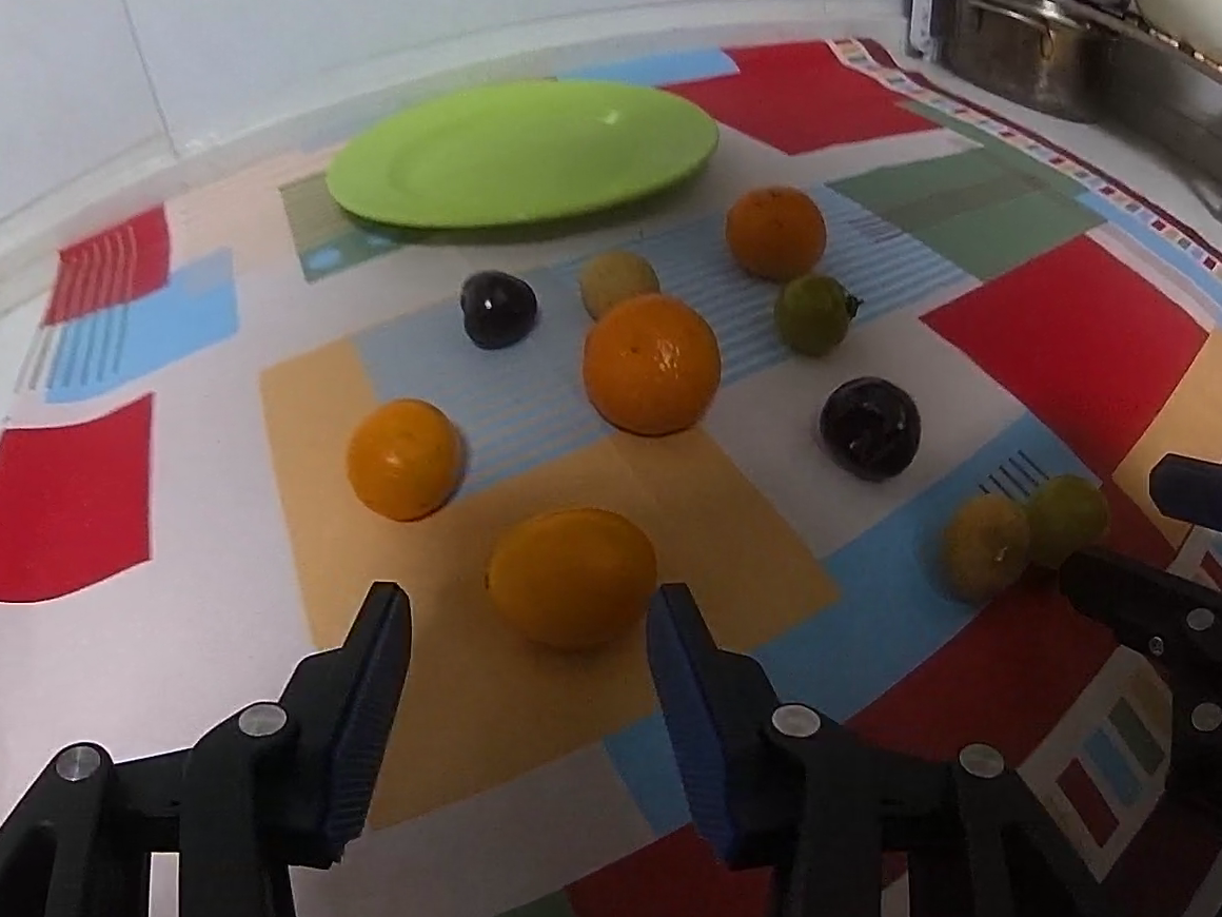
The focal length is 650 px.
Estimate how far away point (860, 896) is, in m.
0.05
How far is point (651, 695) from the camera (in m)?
0.14
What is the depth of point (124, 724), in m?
0.14
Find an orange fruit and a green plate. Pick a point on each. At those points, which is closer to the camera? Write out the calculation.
Orange fruit: pixel (649, 358), depth ≈ 17.5 cm
Green plate: pixel (526, 149), depth ≈ 35.6 cm
Compare the depths: 17.5 < 35.6
Closer to the camera: orange fruit
